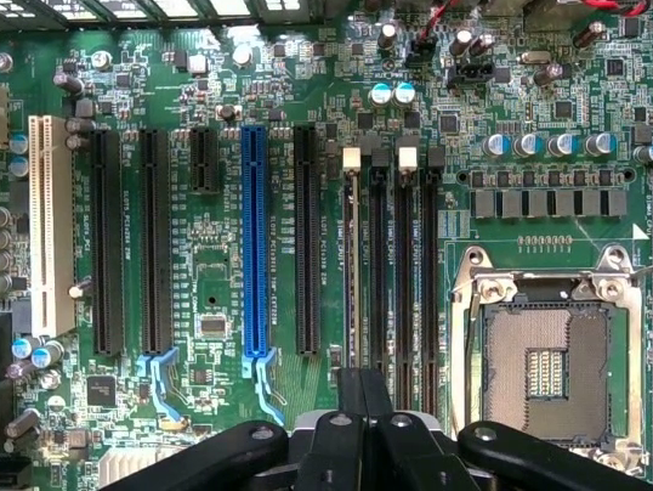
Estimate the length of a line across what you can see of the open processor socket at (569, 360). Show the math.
Actual size ≈ 7.7 cm
Opposite edges: (450, 360), (642, 360)
Size in the image = 642 − 450 = 192 px
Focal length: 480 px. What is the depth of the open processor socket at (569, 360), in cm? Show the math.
Depth = focal length × actual size / size in the image = 480 × 7.7 / 192 = 19.2 cm
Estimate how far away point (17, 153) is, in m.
0.193
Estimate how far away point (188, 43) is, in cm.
19.6
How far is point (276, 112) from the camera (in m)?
0.195
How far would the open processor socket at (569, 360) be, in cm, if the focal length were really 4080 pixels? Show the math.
Depth = focal length × actual size / size in the image = 4080 × 7.7 / 192 = 163.6 cm
